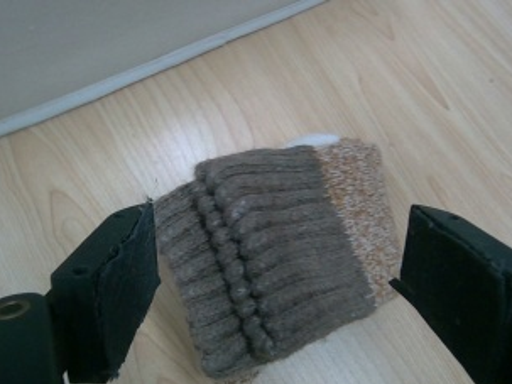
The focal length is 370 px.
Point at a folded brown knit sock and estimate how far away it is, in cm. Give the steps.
Location: (283, 261)
Opposite edges: (251, 151), (319, 339)
Apparent span = sqrt((319 - 251)^2 + (339 - 151)^2) = 200 px
Real span ≈ 8.1 cm
Distance from the camera = focal length * real span / apparent span = 370 * 8.1 / 200 = 15.0 cm
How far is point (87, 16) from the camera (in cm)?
18.4
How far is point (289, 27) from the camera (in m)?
0.280
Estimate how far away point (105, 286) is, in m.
0.069
